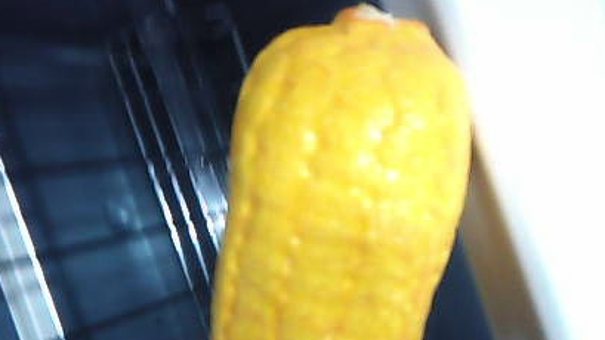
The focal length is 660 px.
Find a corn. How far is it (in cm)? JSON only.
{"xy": [351, 138], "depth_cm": 9.1}
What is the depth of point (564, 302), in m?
0.125
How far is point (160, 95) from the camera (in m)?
0.297
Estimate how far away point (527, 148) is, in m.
0.127
